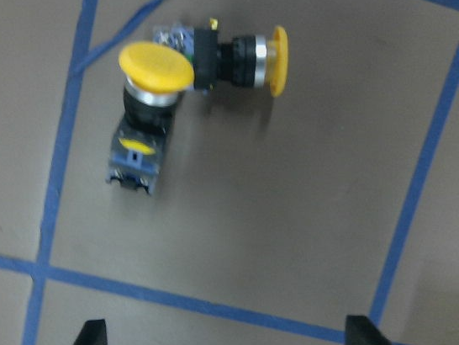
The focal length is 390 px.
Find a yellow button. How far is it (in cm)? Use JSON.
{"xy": [155, 67], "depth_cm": 21.1}
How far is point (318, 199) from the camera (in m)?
0.262
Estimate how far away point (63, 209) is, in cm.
26.3
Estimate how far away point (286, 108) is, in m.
0.251
